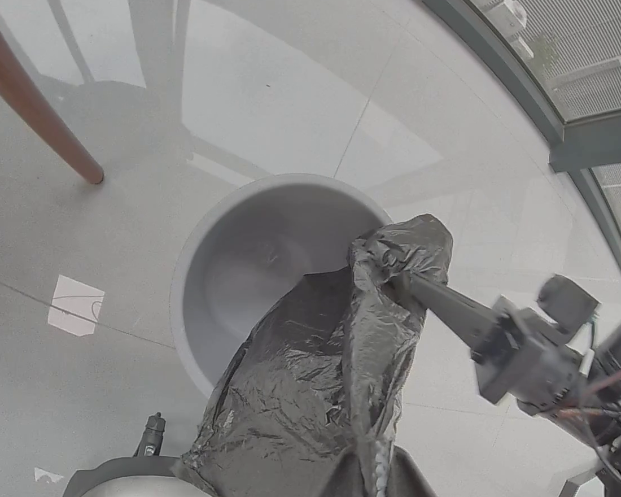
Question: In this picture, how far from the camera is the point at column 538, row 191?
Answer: Approximately 70.5 centimetres.

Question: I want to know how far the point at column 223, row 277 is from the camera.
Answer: 40.3 centimetres.

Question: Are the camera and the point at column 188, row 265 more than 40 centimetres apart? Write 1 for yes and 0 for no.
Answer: 0

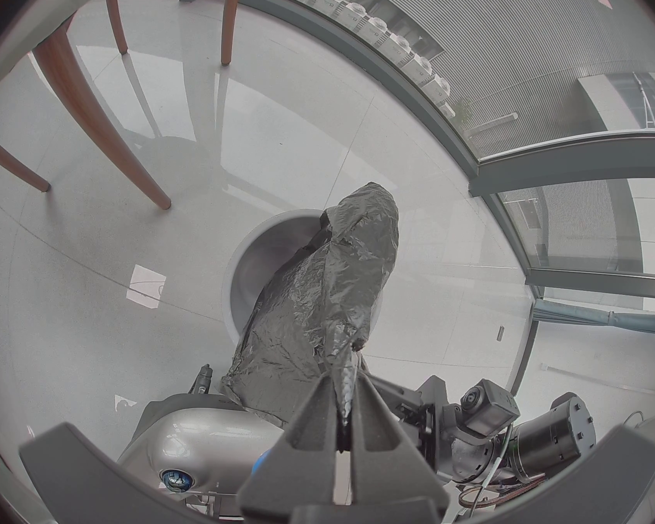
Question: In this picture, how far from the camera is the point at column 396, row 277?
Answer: Approximately 59.8 centimetres.

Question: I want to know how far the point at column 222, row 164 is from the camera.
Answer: 38.2 centimetres.

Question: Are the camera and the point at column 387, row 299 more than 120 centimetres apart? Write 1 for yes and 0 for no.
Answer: 0

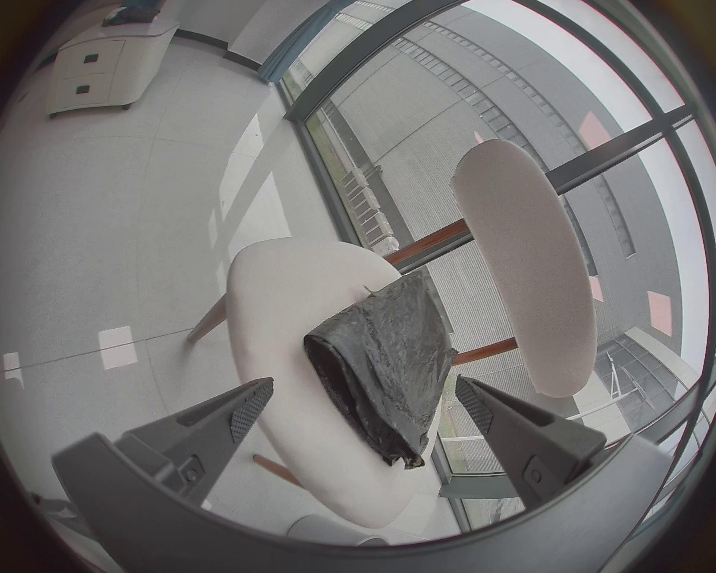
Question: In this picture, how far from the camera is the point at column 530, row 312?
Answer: Approximately 24.5 centimetres.

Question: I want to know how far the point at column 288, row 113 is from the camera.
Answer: 106.0 centimetres.

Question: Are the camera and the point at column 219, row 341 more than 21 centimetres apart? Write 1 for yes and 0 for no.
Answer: 1

